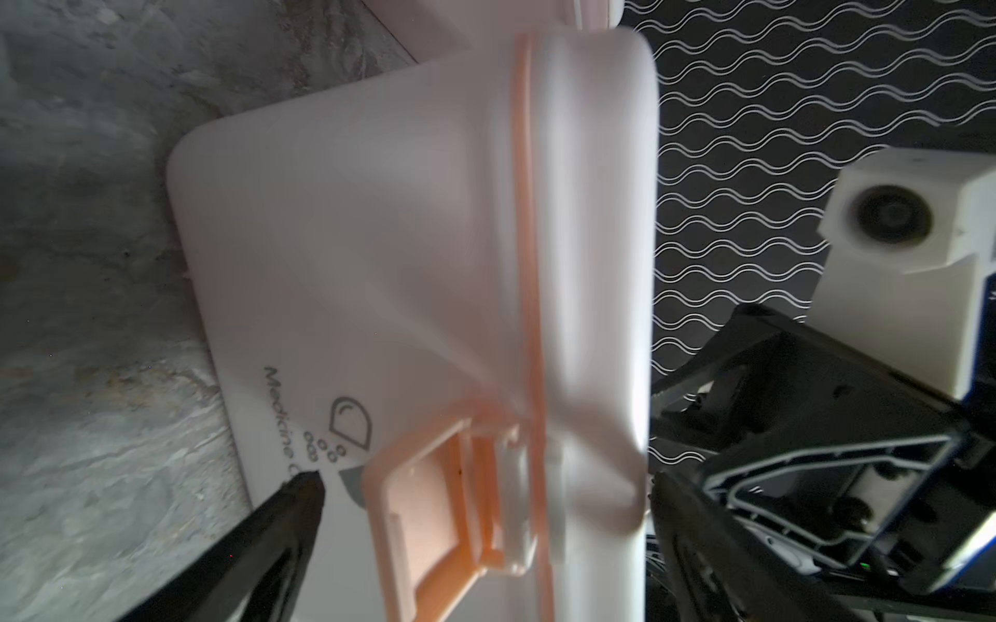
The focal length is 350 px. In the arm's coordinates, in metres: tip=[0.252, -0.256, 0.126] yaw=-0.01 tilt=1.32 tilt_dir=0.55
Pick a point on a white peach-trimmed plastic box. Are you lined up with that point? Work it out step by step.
White peach-trimmed plastic box: pixel (377, 242)
Where the gripper would land if it went straight down: (340, 470)
Offset right in the picture ≈ -0.019 m (measured parallel to the ground, though from here the point appears right of the landing spot)
Offset up in the picture ≈ 0.063 m
Picture right, in the arm's axes = (cos(yaw), sin(yaw)) = (cos(-0.01), sin(-0.01)) = (1.000, -0.010)
Picture up, in the arm's axes = (-sin(yaw), cos(yaw)) = (0.010, 1.000)
Move = offset right · picture right + offset up · picture up = -0.019 · (1.000, -0.010) + 0.063 · (0.010, 1.000) = (-0.018, 0.063) m
Goal = tip + move = (0.252, -0.256) + (-0.018, 0.063) = (0.234, -0.193) m
Length of the move = √((-0.018)² + 0.063²) = 0.066 m
Lined up (within 0.02 m)? 0.066 ≥ 0.02, so no
